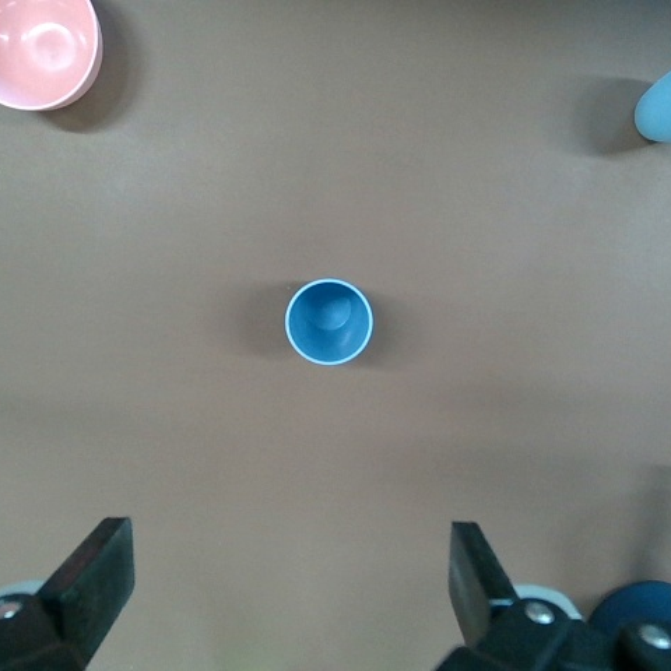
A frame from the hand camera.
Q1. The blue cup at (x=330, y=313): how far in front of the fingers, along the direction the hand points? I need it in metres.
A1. 0.436 m

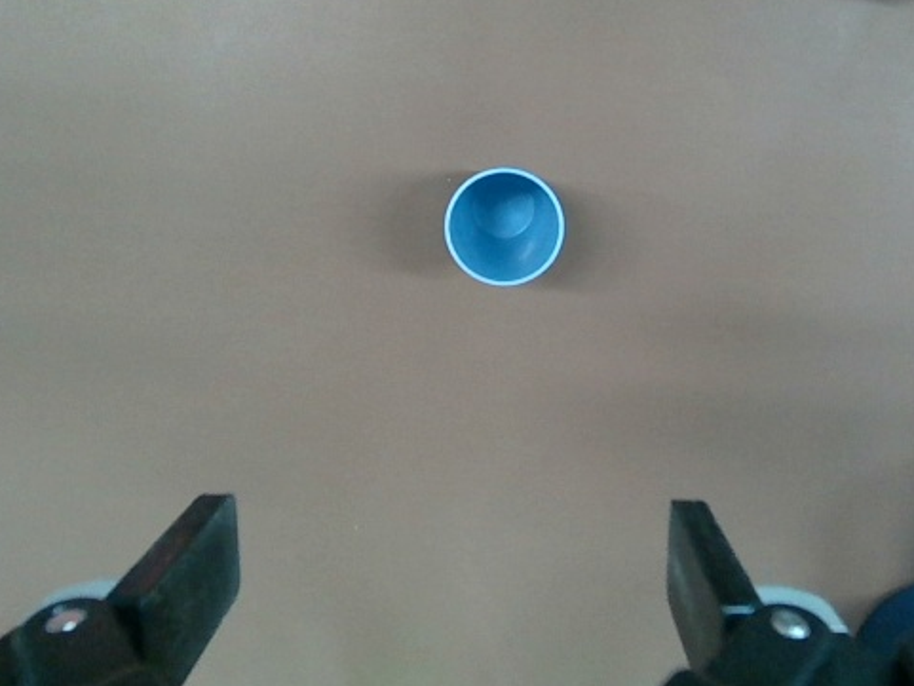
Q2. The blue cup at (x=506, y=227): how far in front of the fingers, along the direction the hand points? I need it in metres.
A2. 0.434 m

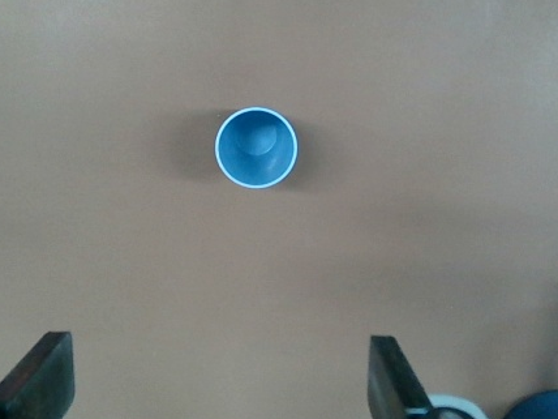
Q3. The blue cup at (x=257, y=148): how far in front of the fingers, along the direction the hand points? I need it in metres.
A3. 0.433 m

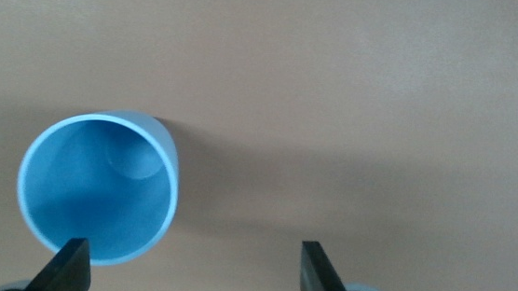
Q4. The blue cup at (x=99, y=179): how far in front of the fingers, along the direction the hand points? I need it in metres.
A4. 0.102 m

